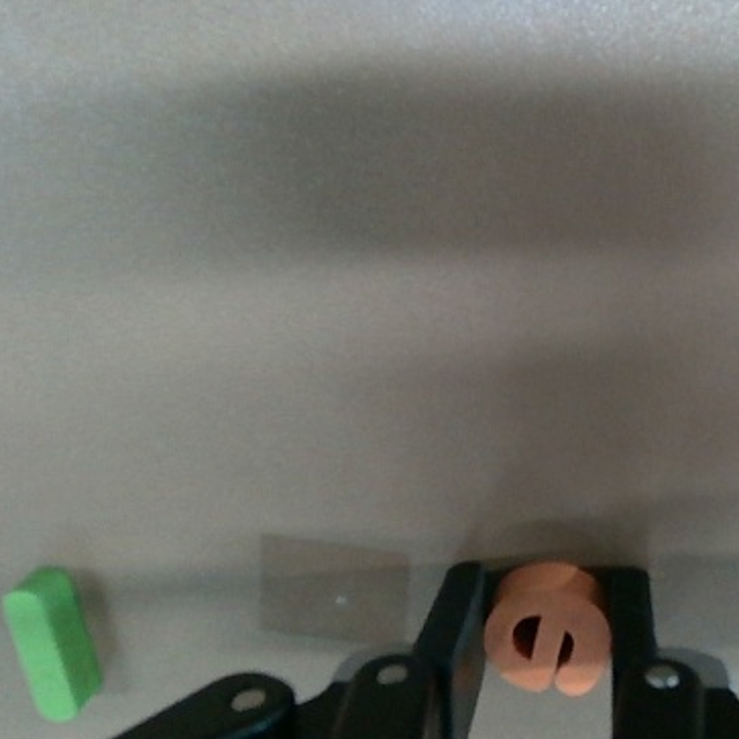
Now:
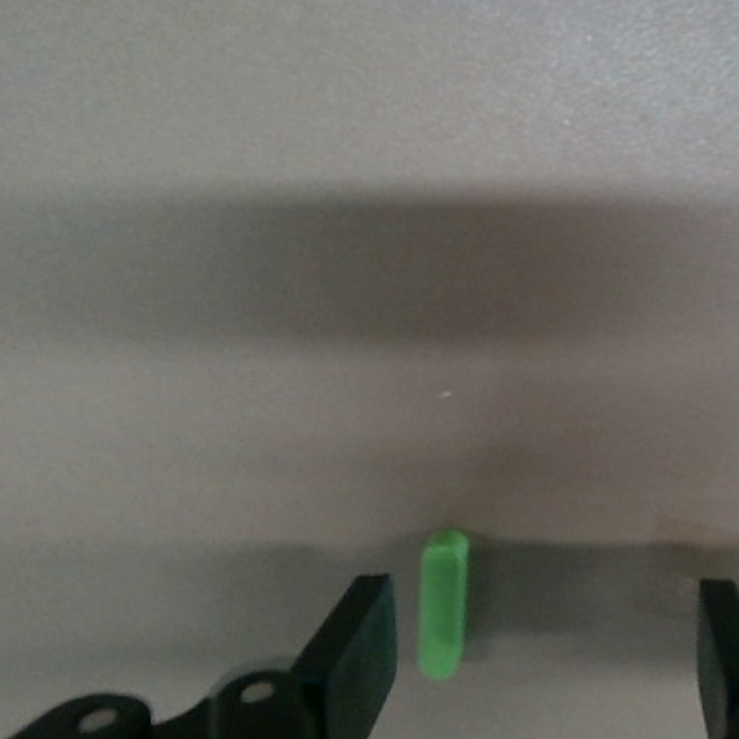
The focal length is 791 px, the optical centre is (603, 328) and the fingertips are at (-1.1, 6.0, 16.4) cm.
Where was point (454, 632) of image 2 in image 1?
[58, 676]
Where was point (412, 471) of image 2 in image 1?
out of view
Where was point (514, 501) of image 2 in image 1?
[105, 534]
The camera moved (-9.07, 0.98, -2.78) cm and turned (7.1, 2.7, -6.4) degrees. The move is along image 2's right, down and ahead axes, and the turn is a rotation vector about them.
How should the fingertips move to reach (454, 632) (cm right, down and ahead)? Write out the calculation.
Same point in image 1: (58, 676)
Lens distortion: small
Corrected for the turn = (58, 676) rotated by (-7.1, -2.7, 6.4) degrees = (-81, 742)
Parallax in x = -81 - 454 = -535 px
Pixels from centre = -81 - 603 = -684 px
Depth = (focal length × move right - pixels from centre × move ahead) / parallax = (791 × (-9.07) - (-684) × (-2.78)) / (-535) = (-7174.37 - 1901.52) / (-535) = -9075.89 / (-535) = 17.0 cm
Right of the camera = (x - centre x) × depth / focal length = (454 - 603) × 17.0 / 791 = -3.2 cm
Down from the camera = (y - centre y) × depth / focal length = (632 - 328) × 17.0 / 791 = 6.5 cm
Offset = (right, down, depth) - fingertips = (-3.2, 6.5, 17.0) - (-1.1, 6.0, 16.4) = (-2.1, 0.5, 0.6) cm
Would closing now pinch that exact spot? maybe
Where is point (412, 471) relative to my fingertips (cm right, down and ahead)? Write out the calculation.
Same point in image 1: out of view, so can't triangulate
Depth by eye ≈ 16.9 cm
Right of the camera = (x - centre x) × depth / focal length = (412 - 603) × 16.9 / 791 = -4.1 cm
Down from the camera = (y - centre y) × depth / focal length = (471 - 328) × 16.9 / 791 = 3.1 cm
Offset = (right, down, depth) - fingertips = (-4.1, 3.1, 16.9) - (-1.1, 6.0, 16.4) = (-3.0, -2.9, 0.5) cm
Would closing now pinch that exact spot? no
